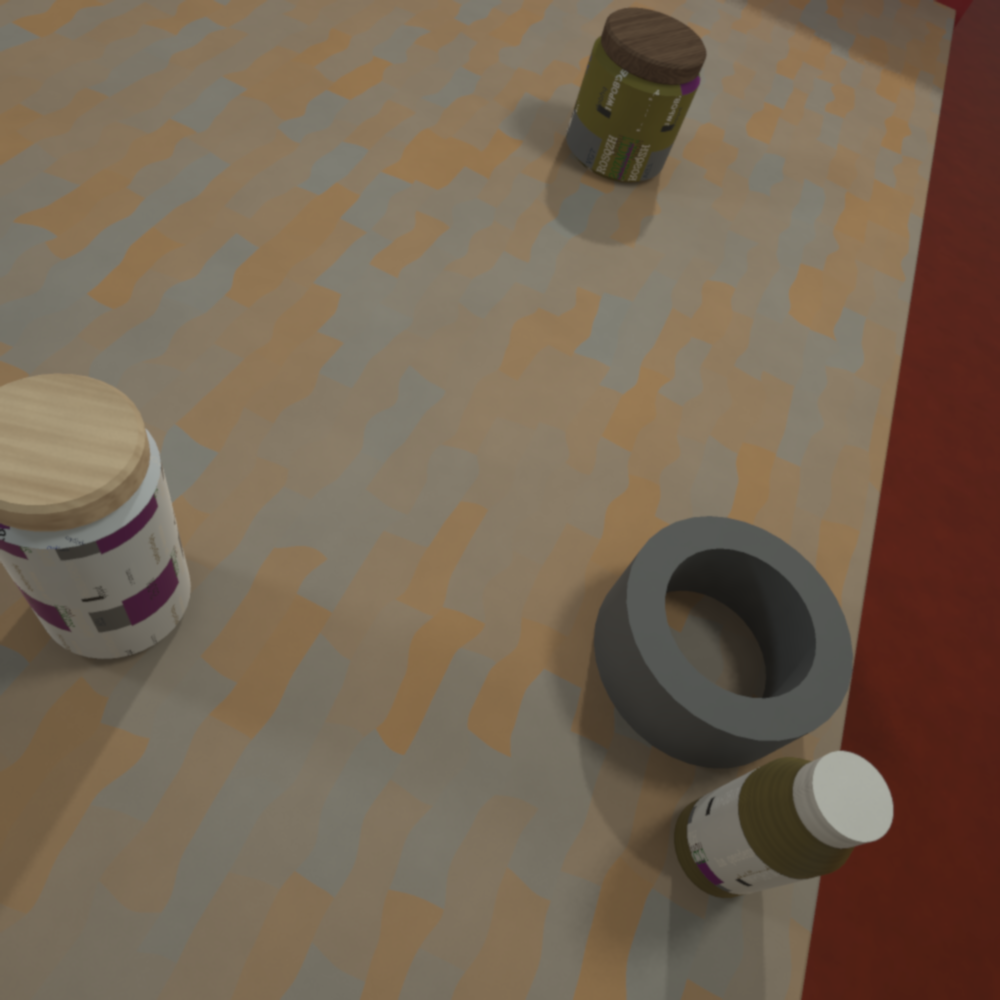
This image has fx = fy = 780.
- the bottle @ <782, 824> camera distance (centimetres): 28
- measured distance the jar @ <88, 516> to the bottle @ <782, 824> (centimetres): 26
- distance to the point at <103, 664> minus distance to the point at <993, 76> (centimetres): -234
